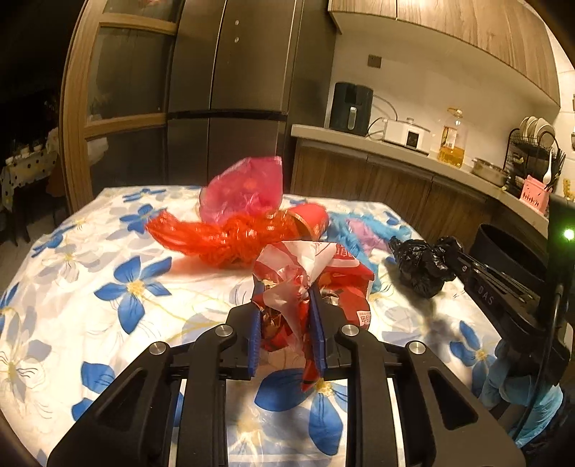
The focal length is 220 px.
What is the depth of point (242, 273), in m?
0.241
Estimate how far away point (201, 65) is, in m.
0.762
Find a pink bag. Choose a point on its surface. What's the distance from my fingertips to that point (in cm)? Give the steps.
Where the fingertips would meet: pixel (285, 293), depth ≈ 13.1 cm
Pink bag: pixel (250, 187), depth ≈ 28.6 cm
Ahead = object depth - fingertip depth = 28.6 - 13.1 = 15.5 cm
Right of the fingertips ≈ -4.7 cm
Down from the fingertips ≈ -9.8 cm
Total distance = sqrt(ahead^2 + right^2 + down^2) = sqrt(15.5^2 + (-4.7)^2 + (-9.8)^2) = 18.9 cm
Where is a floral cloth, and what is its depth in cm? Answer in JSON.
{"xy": [106, 276], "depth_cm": 18.4}
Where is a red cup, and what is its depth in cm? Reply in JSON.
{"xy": [312, 219], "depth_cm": 26.3}
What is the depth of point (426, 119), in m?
1.031
